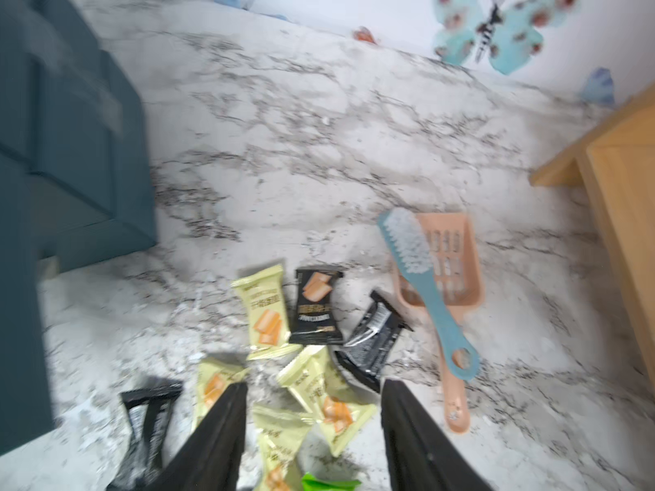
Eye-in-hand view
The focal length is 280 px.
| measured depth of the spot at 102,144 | 23.3cm |
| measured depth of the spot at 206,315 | 28.6cm |
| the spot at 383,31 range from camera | 40.0cm |
